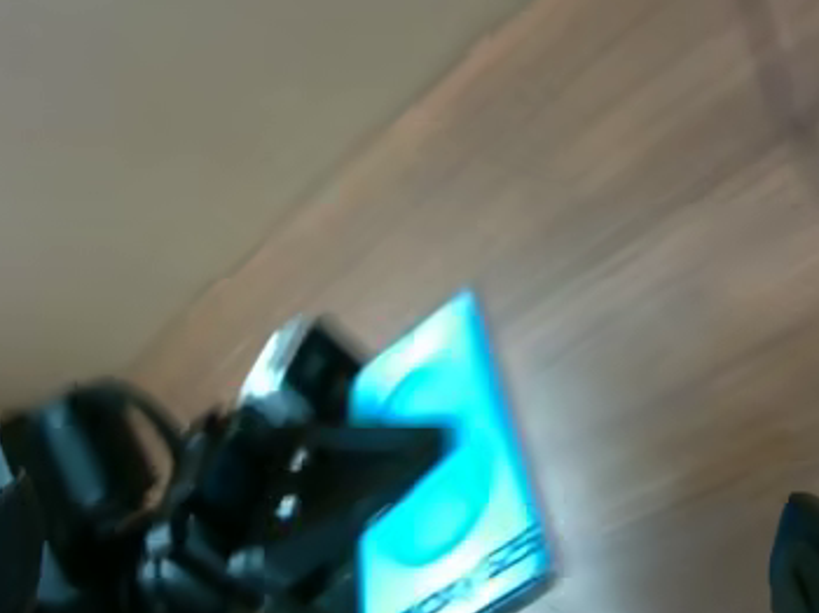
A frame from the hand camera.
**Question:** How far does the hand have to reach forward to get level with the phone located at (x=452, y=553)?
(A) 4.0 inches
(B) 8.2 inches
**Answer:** A

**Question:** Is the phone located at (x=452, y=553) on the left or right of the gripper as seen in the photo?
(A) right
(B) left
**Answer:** A

